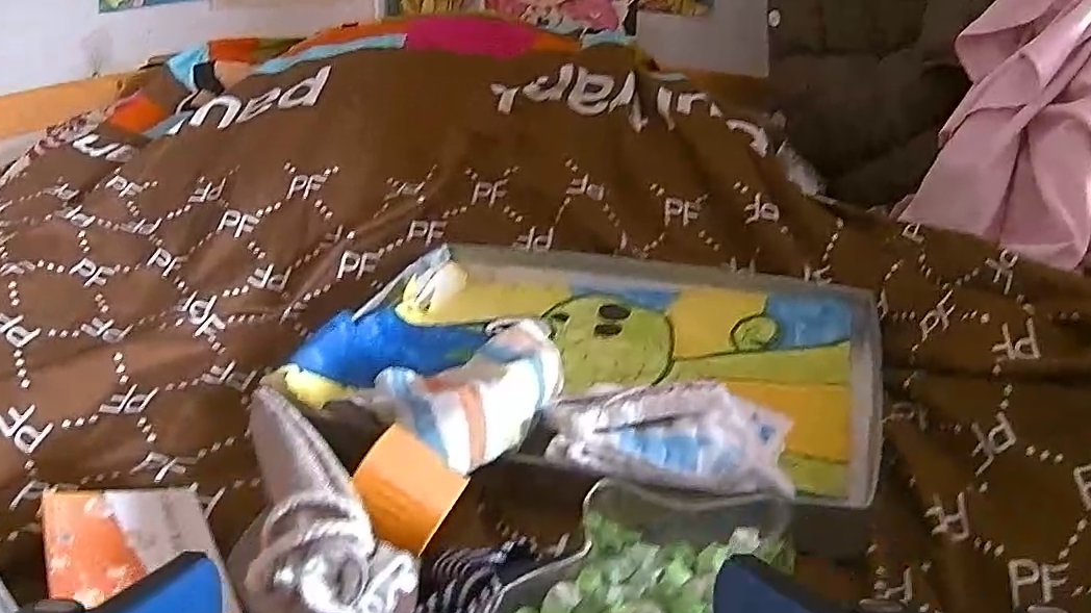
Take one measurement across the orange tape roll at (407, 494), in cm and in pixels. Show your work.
True size ≈ 4.0 cm
Edge pixels: (362, 459), (443, 522)
Apparent size = √((443 - 362)² + (522 - 459)²) = 103 px
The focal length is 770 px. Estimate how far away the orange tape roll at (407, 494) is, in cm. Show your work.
Depth = focal length · true size / apparent size = 770 · 4.0 / 103 = 29.9 cm
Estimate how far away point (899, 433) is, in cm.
38.6
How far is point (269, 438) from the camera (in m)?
0.331
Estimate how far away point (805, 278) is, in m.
0.556
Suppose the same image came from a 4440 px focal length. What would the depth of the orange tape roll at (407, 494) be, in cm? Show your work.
Depth = focal length · true size / apparent size = 4440 · 4.0 / 103 = 172.4 cm
